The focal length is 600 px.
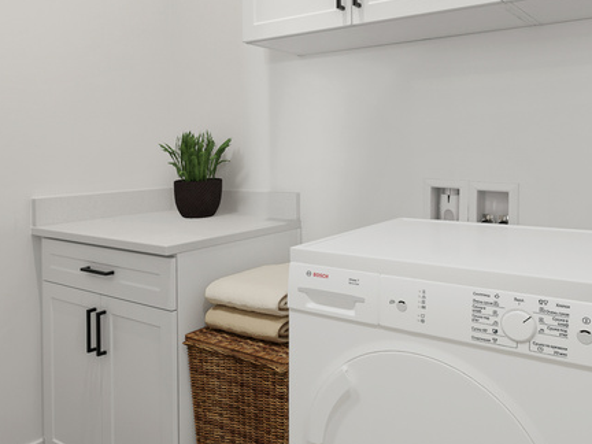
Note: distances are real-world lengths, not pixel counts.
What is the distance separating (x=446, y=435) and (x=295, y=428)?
38 centimetres

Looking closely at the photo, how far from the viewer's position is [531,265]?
47.4 inches

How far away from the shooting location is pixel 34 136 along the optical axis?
6.84 feet

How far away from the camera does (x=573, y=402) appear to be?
3.51 feet

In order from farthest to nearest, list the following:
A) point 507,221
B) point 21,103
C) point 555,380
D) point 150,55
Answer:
point 150,55 → point 21,103 → point 507,221 → point 555,380

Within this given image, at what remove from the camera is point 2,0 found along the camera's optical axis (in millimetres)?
1958

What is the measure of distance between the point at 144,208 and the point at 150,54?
635mm

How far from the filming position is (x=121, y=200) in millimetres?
2350

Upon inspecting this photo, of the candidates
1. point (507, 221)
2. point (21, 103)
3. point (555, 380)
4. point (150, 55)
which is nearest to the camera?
point (555, 380)

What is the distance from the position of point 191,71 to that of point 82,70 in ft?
1.44

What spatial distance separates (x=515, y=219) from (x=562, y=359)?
2.29 feet

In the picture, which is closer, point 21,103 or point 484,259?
point 484,259

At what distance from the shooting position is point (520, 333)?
1101 millimetres

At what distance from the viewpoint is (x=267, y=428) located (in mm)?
1617

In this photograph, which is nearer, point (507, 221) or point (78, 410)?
point (507, 221)

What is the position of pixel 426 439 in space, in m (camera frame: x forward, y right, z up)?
(1.24, 0.26, -0.42)

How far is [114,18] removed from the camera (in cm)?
229

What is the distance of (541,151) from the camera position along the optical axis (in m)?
1.64

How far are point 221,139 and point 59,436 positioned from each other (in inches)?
46.8

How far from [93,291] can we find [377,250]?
3.26 ft

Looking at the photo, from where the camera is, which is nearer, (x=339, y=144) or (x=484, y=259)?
(x=484, y=259)

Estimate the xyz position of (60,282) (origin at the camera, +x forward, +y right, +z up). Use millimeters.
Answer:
(2069, -783, -193)

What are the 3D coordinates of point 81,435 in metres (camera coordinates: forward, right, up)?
(2.04, -0.69, -0.67)
